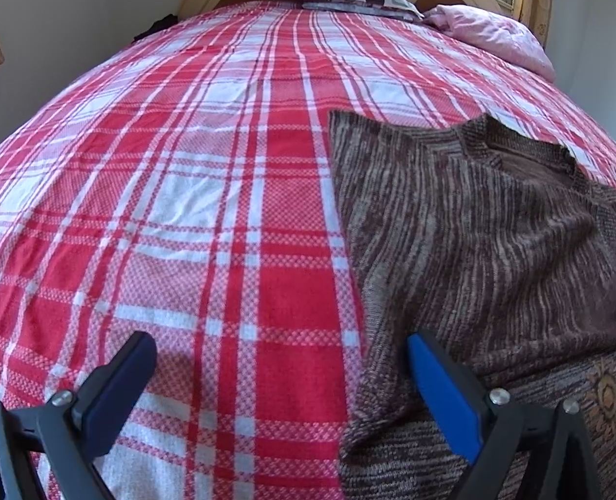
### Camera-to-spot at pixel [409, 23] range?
84.4 cm

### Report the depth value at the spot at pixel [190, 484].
7.3 cm

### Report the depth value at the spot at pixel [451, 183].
16.9 cm

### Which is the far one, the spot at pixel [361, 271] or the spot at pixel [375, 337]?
the spot at pixel [361, 271]

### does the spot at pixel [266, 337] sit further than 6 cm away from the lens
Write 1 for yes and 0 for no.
1

